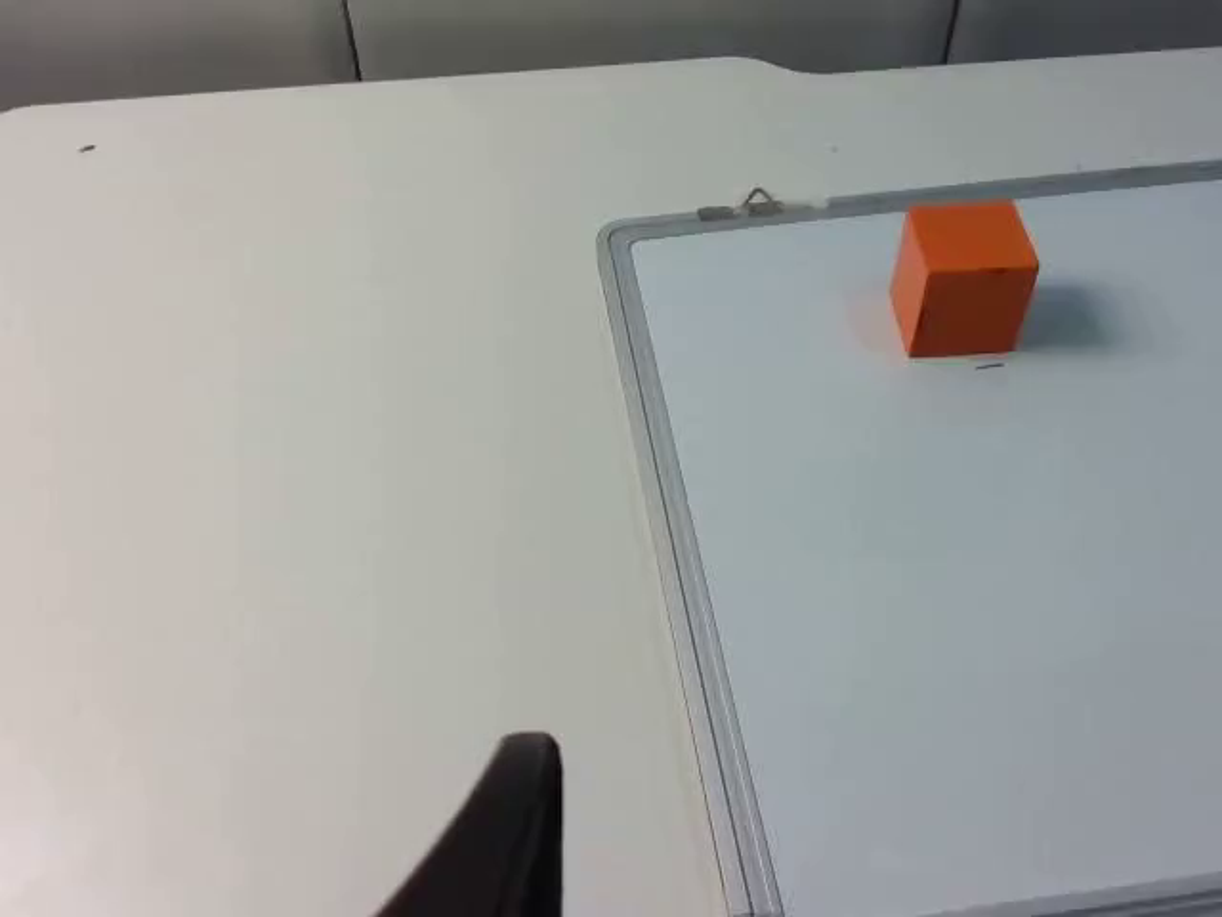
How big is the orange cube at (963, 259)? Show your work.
Actual size: about 6.8 cm
Opposite edges: (961, 205), (968, 354)
Apparent size = sqrt((968 - 961)^2 + (354 - 205)^2) = 149 px
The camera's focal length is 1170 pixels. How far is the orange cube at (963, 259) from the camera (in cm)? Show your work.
Depth = focal length * actual size / apparent size = 1170 * 6.8 / 149 = 53.4 cm
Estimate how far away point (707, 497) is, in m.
0.503
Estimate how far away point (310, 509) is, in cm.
50.8
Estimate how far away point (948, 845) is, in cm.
39.9
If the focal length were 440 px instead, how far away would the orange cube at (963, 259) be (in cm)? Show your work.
Depth = focal length * actual size / apparent size = 440 * 6.8 / 149 = 20.1 cm
